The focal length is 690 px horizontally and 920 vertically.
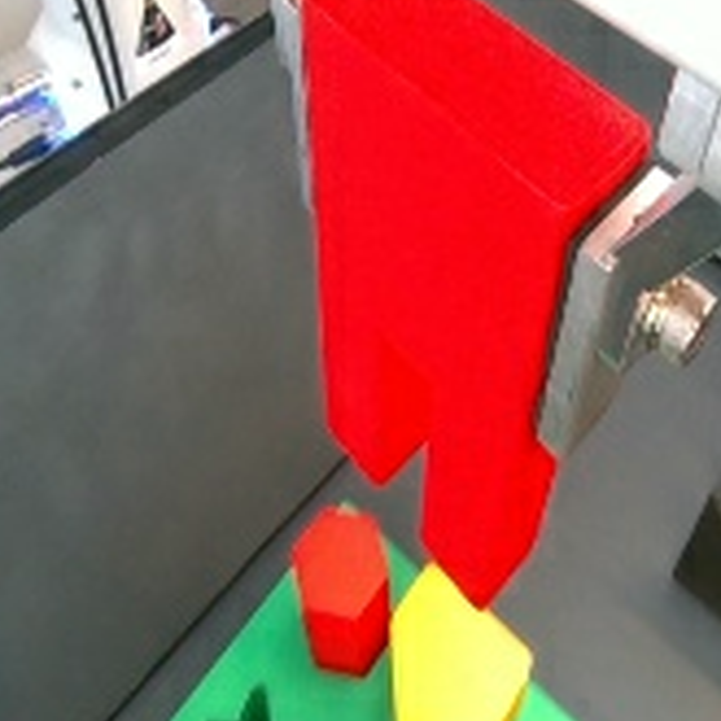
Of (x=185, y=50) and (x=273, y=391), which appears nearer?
(x=273, y=391)

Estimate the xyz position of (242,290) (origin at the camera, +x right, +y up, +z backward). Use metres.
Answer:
(-0.077, 0.034, -0.459)

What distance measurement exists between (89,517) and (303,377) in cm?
15.2

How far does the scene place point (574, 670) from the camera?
0.409 metres

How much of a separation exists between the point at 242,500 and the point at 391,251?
0.334 meters

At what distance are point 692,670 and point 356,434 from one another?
12.67 inches

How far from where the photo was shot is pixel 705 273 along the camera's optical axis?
576mm

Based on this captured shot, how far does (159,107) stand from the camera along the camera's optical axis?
47.8cm

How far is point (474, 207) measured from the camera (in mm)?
118

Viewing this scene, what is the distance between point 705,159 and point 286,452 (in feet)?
1.301

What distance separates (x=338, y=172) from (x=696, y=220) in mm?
74

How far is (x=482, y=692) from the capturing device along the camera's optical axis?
30.6cm

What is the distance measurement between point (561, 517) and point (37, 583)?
33.1 centimetres

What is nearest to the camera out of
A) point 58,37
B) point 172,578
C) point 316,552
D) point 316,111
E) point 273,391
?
point 316,111

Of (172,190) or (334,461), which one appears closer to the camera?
(172,190)

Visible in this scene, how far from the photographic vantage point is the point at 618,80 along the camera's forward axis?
2.032ft

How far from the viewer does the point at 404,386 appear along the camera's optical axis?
0.594 feet

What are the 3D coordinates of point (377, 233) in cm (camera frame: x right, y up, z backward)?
(0.4, 2.0, -14.4)

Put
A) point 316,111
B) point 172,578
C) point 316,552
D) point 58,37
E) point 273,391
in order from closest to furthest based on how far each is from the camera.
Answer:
1. point 316,111
2. point 316,552
3. point 172,578
4. point 273,391
5. point 58,37

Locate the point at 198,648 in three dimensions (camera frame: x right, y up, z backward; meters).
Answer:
(-0.102, -0.138, -0.432)

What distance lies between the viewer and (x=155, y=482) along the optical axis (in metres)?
0.427

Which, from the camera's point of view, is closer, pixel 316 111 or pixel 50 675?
pixel 316 111

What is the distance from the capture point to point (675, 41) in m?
0.074
